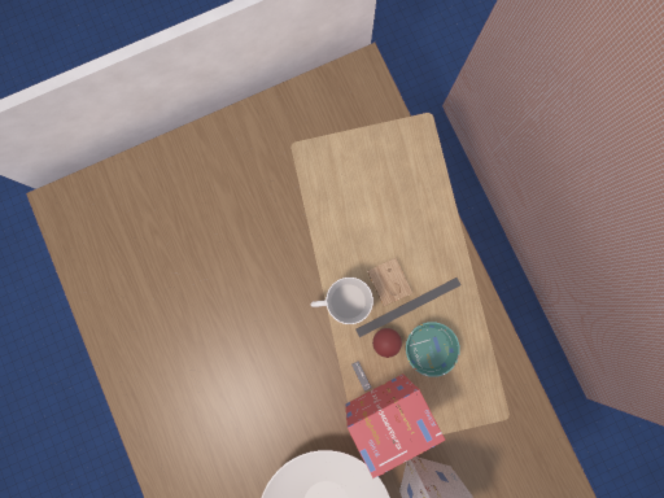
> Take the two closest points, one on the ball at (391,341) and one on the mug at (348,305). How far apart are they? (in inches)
1.6 inches
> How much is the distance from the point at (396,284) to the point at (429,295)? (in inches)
2.8 inches
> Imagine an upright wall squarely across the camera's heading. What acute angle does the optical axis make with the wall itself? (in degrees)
7°
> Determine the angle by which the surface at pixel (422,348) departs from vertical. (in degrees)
90°
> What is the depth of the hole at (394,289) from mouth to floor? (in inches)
0.4 inches
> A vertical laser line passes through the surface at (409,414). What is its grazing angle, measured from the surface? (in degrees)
90°
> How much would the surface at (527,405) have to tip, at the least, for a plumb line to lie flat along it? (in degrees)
90°
